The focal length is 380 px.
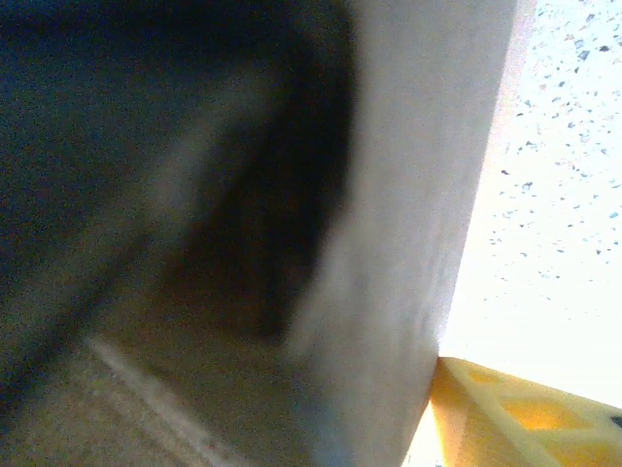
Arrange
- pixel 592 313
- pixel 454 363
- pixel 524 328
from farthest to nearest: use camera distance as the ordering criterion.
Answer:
pixel 524 328 > pixel 592 313 > pixel 454 363

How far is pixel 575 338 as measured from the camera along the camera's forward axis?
0.226 metres

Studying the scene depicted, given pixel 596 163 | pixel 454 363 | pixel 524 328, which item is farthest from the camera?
pixel 524 328

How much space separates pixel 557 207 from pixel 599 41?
7.3 cm

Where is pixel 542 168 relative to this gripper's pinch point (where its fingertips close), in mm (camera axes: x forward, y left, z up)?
(74, -101, 65)

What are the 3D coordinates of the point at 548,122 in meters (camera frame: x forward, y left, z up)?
(0.153, -0.096, 0.047)

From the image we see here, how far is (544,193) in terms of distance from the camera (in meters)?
0.174

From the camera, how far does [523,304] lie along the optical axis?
22.8cm

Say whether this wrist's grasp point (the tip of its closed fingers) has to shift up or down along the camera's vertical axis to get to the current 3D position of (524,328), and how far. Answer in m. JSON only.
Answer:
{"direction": "down", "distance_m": 0.024}

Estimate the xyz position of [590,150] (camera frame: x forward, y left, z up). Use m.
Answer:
(0.152, -0.112, 0.035)

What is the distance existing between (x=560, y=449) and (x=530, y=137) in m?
0.139

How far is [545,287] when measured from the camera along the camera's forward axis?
21.1 cm

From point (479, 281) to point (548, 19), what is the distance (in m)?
0.147

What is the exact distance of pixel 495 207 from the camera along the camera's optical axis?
193 millimetres

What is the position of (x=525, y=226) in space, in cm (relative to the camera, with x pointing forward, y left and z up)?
(19.1, -10.8, 0.6)

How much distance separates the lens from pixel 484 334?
10.48 inches

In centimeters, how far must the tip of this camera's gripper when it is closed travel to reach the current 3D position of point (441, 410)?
2.9

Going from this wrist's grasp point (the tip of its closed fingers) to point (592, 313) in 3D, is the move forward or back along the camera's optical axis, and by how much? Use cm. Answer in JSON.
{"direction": "forward", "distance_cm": 11.4}

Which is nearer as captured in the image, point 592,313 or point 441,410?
point 441,410

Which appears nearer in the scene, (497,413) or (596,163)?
(497,413)

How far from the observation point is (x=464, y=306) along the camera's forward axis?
257 millimetres

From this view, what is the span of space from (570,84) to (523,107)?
0.058 feet

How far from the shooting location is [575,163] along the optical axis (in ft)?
0.521

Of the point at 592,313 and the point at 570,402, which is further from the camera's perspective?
the point at 592,313

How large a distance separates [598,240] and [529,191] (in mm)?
40

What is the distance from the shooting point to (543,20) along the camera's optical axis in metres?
0.132
